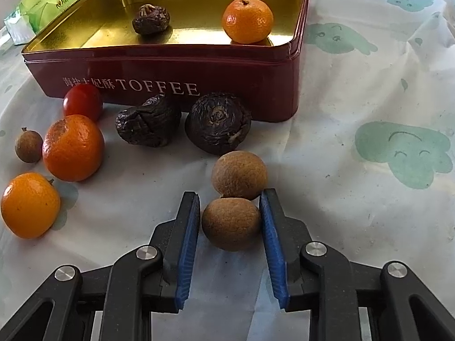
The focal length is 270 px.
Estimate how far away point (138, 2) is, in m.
0.316
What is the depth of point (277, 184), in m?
0.131
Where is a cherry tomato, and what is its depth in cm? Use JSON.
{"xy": [83, 102], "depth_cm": 16.8}
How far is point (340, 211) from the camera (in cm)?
11.7
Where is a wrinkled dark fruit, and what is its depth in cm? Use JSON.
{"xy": [151, 18], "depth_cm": 23.8}
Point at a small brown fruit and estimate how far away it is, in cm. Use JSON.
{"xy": [28, 144], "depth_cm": 15.7}
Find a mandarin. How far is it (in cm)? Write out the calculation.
Location: (247, 19)
Edge pixels: (221, 20), (274, 20)
Span in pixels = 274 - 221 = 53 px
Physical span: about 4.1 cm
Depth = focal length * physical span / span in pixels = 270 * 4.1 / 53 = 20.9 cm
